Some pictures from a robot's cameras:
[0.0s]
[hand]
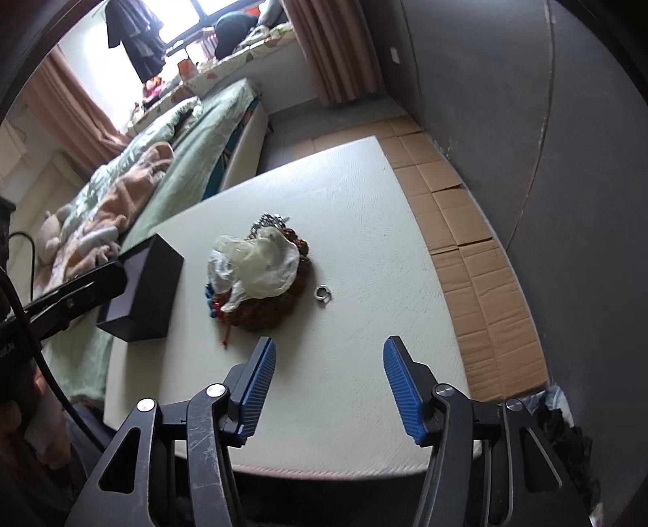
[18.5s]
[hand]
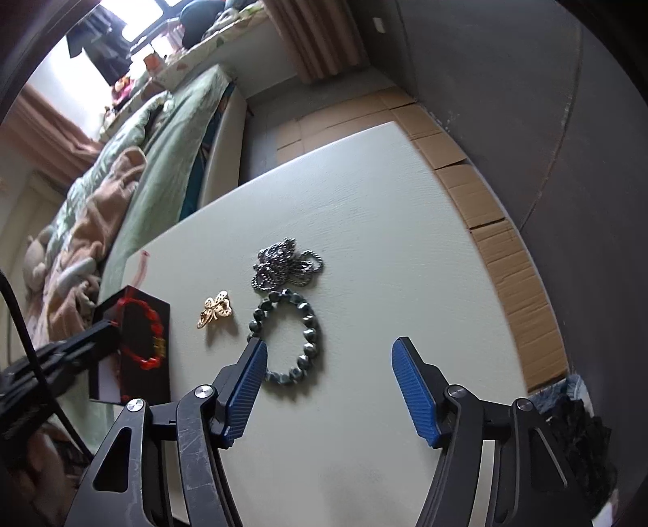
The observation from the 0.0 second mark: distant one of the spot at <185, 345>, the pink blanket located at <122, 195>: pink blanket located at <122, 195>
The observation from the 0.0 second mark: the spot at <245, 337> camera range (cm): 21
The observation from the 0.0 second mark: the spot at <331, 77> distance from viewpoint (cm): 116
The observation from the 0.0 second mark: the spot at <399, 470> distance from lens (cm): 12
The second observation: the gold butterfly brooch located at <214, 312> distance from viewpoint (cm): 20
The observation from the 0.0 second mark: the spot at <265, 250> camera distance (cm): 21
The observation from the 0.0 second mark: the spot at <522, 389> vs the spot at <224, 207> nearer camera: spot at <224, 207>
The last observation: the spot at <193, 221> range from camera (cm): 27
